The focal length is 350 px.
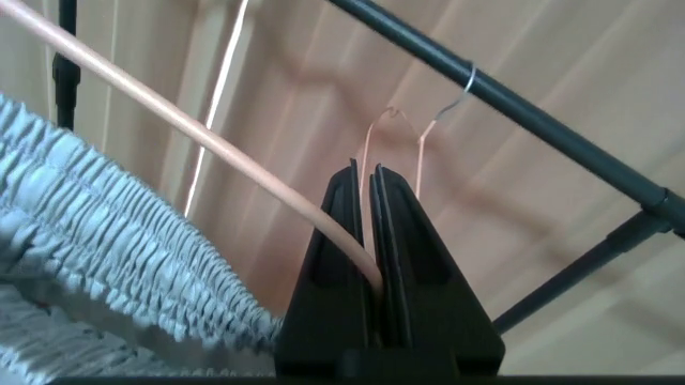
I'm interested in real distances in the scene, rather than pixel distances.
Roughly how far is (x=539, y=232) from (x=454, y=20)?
0.394 meters

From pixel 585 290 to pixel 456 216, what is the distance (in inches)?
11.84

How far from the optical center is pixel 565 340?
754mm

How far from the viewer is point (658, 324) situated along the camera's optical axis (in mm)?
655

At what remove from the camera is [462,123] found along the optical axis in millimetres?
553

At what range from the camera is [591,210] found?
0.571 meters

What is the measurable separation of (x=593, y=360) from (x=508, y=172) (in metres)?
0.525

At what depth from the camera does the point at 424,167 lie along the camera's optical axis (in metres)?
0.618

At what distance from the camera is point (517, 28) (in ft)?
1.505

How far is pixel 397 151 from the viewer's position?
608 mm

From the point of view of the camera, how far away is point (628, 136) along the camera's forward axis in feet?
1.607

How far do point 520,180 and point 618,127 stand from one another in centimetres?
14.8

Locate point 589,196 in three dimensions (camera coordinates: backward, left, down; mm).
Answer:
(-558, -405, 7)

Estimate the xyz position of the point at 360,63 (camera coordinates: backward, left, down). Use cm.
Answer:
(-53.9, -3.1, -20.0)

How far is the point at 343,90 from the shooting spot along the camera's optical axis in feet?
1.871

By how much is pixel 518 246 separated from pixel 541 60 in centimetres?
33.5

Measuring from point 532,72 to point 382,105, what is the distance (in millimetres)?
219

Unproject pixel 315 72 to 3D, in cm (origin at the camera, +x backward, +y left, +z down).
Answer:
(-56.3, 4.1, -19.5)
